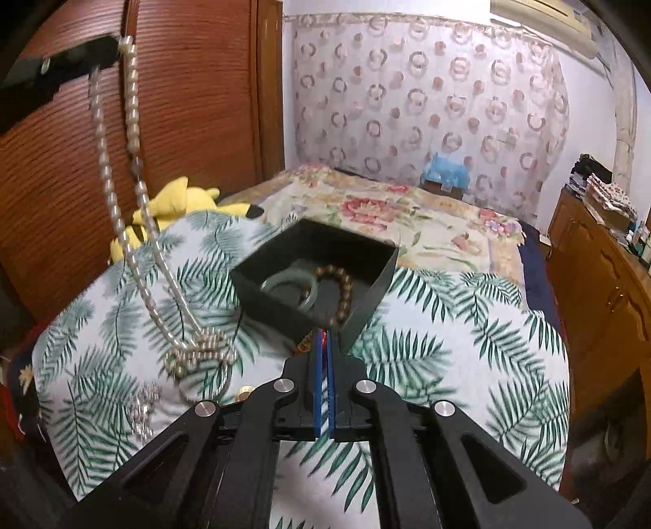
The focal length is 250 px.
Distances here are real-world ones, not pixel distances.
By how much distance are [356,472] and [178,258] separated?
372 millimetres

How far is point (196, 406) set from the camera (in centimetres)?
6.4

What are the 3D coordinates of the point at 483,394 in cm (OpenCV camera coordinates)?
(15.2, 11.4, 18.3)

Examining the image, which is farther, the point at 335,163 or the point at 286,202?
the point at 335,163

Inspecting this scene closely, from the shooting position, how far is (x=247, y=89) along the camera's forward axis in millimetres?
1011

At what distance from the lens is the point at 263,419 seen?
0.063 m

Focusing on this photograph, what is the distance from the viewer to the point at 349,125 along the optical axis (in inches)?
72.77

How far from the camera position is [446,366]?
212 mm

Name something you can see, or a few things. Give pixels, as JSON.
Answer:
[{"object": "red cord bracelet", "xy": [324, 336]}]

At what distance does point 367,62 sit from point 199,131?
4.835 ft

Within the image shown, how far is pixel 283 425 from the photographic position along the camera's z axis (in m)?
0.065

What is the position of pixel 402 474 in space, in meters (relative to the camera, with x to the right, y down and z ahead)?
(0.019, 0.048, 0.044)

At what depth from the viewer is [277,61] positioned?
159.4 cm

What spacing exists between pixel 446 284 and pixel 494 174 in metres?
1.832

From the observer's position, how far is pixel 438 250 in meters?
0.865

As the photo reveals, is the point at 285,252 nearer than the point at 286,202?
Yes

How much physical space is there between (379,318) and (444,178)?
1825mm

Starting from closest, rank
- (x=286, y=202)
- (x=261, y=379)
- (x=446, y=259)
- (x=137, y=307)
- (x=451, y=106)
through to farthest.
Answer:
(x=261, y=379)
(x=137, y=307)
(x=446, y=259)
(x=286, y=202)
(x=451, y=106)
